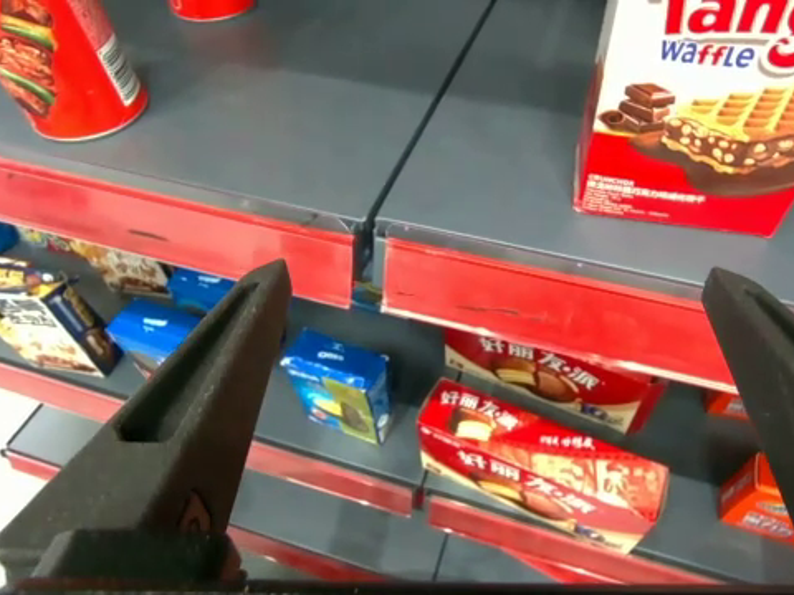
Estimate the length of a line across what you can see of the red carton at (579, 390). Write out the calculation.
Actual span ≈ 25.0 cm
Edges: (448, 358), (653, 408)
Apparent span = √((653 - 448)² + (408 - 358)²) = 211 px
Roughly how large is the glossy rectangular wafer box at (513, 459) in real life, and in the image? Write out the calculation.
Actual span ≈ 23.9 cm
Edges: (418, 421), (658, 517)
Apparent span = √((658 - 418)² + (517 - 421)²) = 258 px
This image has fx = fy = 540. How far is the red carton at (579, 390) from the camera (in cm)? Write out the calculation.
Depth = focal length · actual span / apparent span = 540 · 25.0 / 211 = 64.0 cm
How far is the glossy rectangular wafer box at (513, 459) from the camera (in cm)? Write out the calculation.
Depth = focal length · actual span / apparent span = 540 · 23.9 / 258 = 50.0 cm
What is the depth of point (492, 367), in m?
0.663
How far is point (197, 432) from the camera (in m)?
0.079
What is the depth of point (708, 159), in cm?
24.7
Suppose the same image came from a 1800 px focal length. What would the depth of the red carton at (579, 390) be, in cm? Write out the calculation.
Depth = focal length · actual span / apparent span = 1800 · 25.0 / 211 = 213.3 cm
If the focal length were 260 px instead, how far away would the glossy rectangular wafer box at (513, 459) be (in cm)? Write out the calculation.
Depth = focal length · actual span / apparent span = 260 · 23.9 / 258 = 24.1 cm
